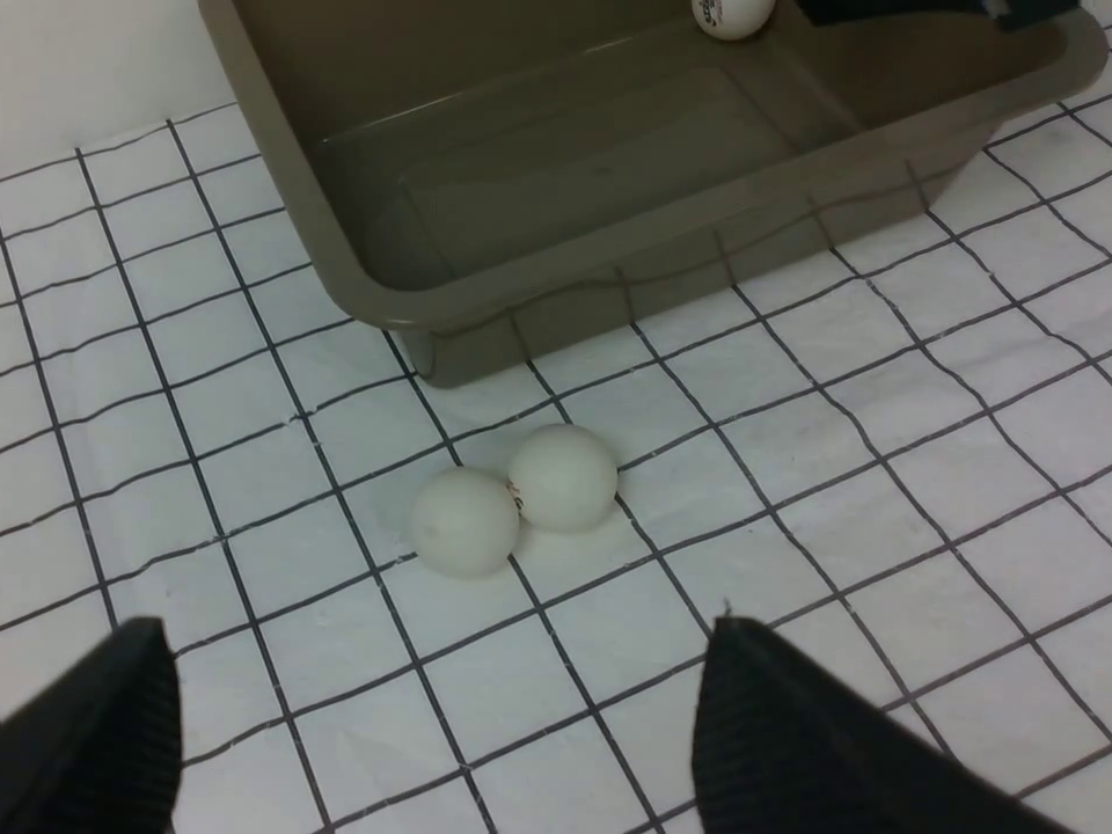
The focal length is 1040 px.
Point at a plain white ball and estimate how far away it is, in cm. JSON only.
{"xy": [562, 470], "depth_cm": 36.8}
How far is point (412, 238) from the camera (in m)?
0.479
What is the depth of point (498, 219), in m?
0.481
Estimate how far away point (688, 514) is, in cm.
39.2
